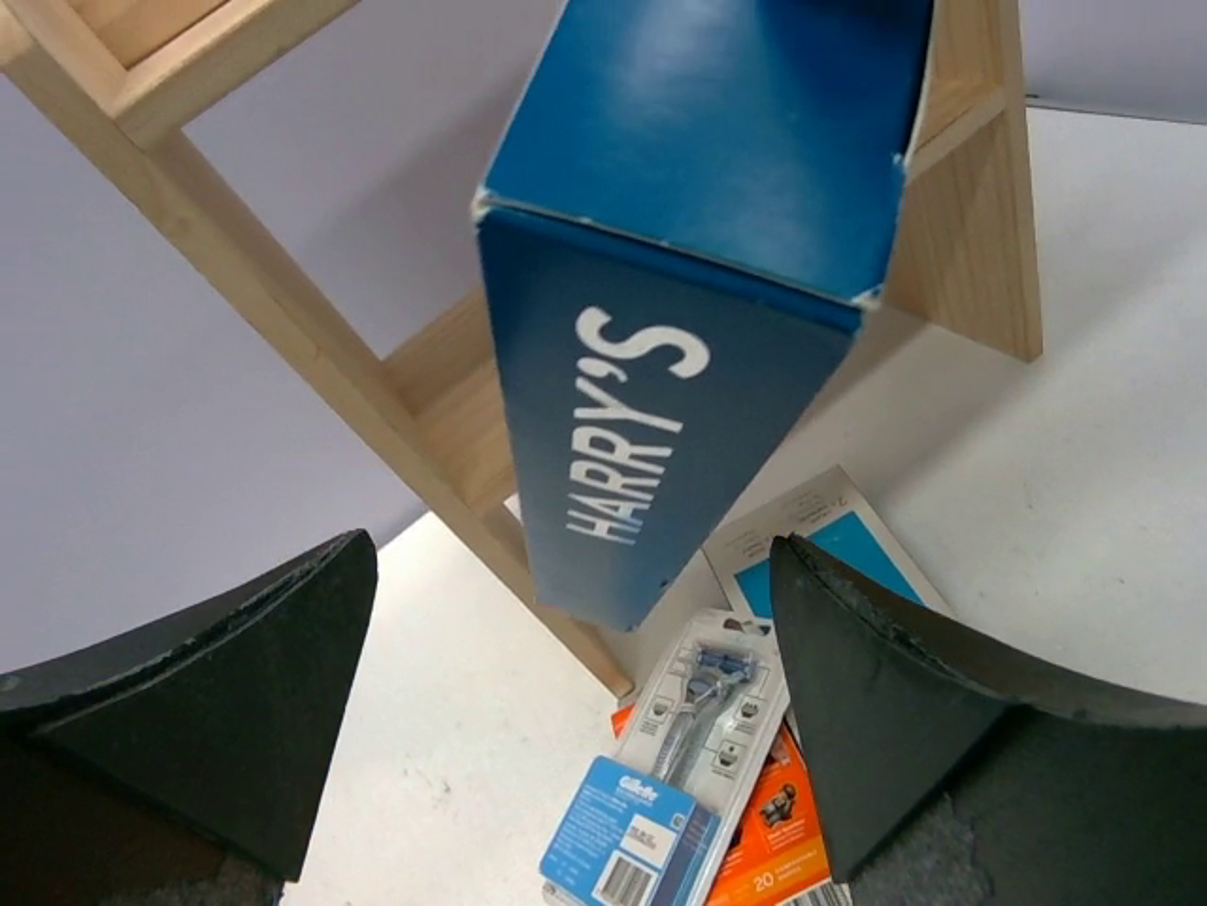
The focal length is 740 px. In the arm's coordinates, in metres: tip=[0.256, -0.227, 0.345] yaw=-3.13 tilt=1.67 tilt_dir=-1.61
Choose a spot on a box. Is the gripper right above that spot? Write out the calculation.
Box: at (689, 199)
Where the gripper would land: (574, 547)
Gap right in the picture ~ 0.050 m
Gap up in the picture ~ -0.034 m, after correcting for the viewing angle (in raw pixels, the point is above the landing spot)
Picture right, in the arm's axes = (cos(yaw), sin(yaw)) = (cos(-3.13), sin(-3.13)) = (-1.000, -0.012)
Picture up, in the arm's axes = (-sin(yaw), cos(yaw)) = (0.012, -1.000)
Move = gap right * picture right + gap up * picture up = 0.050 * (-1.000, -0.012) + (-0.034) * (0.012, -1.000) = (-0.050, 0.033) m
New position = tip + move = (0.256, -0.227) + (-0.050, 0.033) = (0.206, -0.194) m
Length of the move = sqrt((-0.050)**2 + 0.033**2) = 0.060 m
Lined up (within 0.02 m)? 0.060 >= 0.02, so no
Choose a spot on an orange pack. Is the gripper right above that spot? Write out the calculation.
Orange pack: at (777, 863)
Where the gripper would land: (574, 547)
Gap right in the picture ~ -0.032 m, after correcting for the viewing angle (in raw pixels, the point is right of the landing spot)
Gap up in the picture ~ 0.024 m, after correcting for the viewing angle (in raw pixels, the point is below the landing spot)
Picture right, in the arm's axes = (cos(yaw), sin(yaw)) = (cos(-3.13), sin(-3.13)) = (-1.000, -0.012)
Picture up, in the arm's axes = (-sin(yaw), cos(yaw)) = (0.012, -1.000)
Move = gap right * picture right + gap up * picture up = -0.032 * (-1.000, -0.012) + 0.024 * (0.012, -1.000) = (0.032, -0.024) m
New position = tip + move = (0.256, -0.227) + (0.032, -0.024) = (0.288, -0.251) m
Length of the move = sqrt(0.032**2 + (-0.024)**2) = 0.040 m
Lined up (within 0.02 m)? 0.040 >= 0.02, so no
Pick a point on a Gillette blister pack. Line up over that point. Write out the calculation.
Gillette blister pack: at (644, 838)
Where the gripper would land: (574, 547)
Gap right in the picture ~ -0.097 m, after correcting for the viewing angle (in raw pixels, the point is right of the landing spot)
Gap up in the picture ~ 0.040 m, after correcting for the viewing angle (in raw pixels, the point is below the landing spot)
Picture right, in the arm's axes = (cos(yaw), sin(yaw)) = (cos(-3.13), sin(-3.13)) = (-1.000, -0.012)
Picture up, in the arm's axes = (-sin(yaw), cos(yaw)) = (0.012, -1.000)
Move = gap right * picture right + gap up * picture up = -0.097 * (-1.000, -0.012) + 0.040 * (0.012, -1.000) = (0.097, -0.039) m
New position = tip + move = (0.256, -0.227) + (0.097, -0.039) = (0.353, -0.266) m
Length of the move = sqrt(0.097**2 + (-0.039)**2) = 0.105 m
Lined up before moving (within 0.02 m)? 0.105 >= 0.02, so no
